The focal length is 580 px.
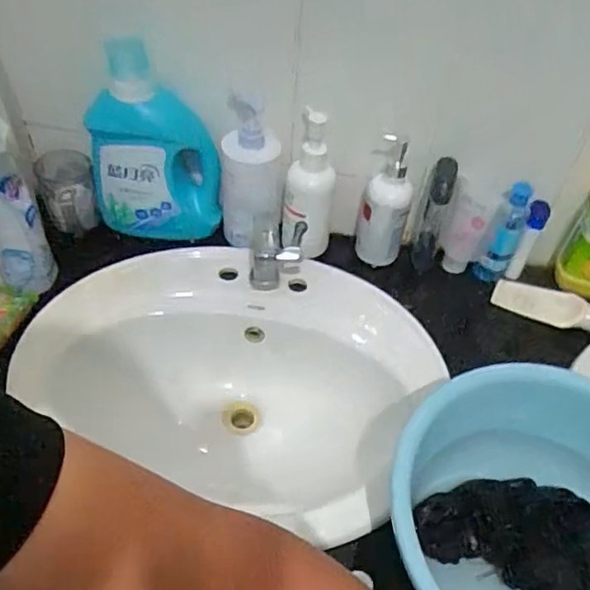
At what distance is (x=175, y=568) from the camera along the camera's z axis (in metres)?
0.23

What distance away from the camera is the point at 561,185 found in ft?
2.74

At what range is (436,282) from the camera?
2.985 ft

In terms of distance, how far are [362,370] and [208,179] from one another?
354 millimetres

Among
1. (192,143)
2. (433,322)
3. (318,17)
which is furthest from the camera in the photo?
(433,322)

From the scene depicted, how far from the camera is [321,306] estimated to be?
83.4 centimetres

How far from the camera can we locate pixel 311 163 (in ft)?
2.68

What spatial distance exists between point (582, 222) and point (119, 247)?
27.17 inches

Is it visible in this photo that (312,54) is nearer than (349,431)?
Yes

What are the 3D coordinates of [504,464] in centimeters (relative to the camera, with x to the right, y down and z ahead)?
(24.0, 19.3, 64.0)

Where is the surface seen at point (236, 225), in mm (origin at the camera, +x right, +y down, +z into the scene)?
(-87, -102, 894)

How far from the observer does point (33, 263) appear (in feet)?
2.62

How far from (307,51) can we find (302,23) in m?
0.04

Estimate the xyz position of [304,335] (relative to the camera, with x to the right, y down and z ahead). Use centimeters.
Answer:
(1.4, 5.9, 83.4)

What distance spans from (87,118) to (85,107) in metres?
0.02

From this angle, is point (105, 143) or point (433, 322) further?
point (433, 322)

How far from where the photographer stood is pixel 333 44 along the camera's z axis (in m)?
0.71

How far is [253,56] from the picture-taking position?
2.441 feet

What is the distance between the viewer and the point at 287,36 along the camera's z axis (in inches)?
27.93

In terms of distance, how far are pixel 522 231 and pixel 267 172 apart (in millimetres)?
372

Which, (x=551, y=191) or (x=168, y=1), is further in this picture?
(x=551, y=191)

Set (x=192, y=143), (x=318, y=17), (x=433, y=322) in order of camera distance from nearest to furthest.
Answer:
(x=318, y=17)
(x=192, y=143)
(x=433, y=322)

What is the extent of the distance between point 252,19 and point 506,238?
44.6 centimetres
